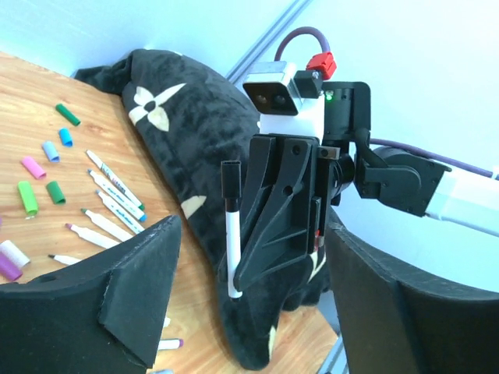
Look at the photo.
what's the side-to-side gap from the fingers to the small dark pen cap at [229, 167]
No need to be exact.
Left: 16 millimetres

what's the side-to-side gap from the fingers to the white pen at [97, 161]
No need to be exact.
Left: 253 millimetres

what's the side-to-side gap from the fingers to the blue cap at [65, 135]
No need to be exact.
Left: 296 millimetres

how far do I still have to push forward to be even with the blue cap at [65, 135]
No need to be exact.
272 millimetres

